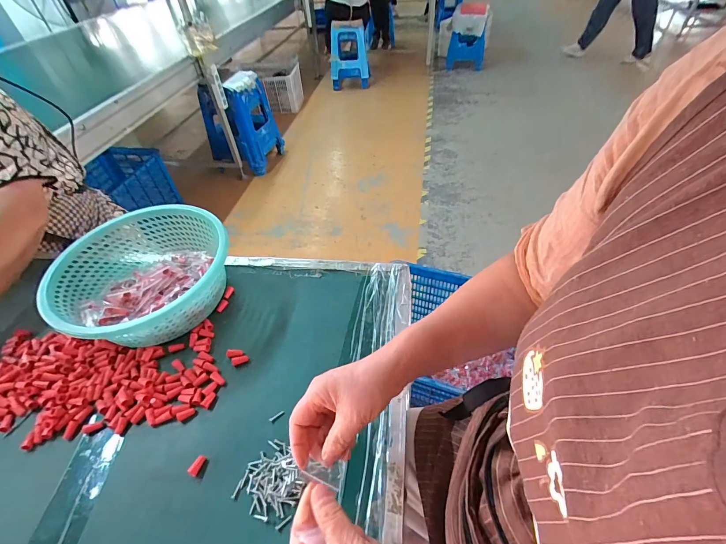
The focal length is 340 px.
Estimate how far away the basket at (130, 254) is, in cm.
58.3
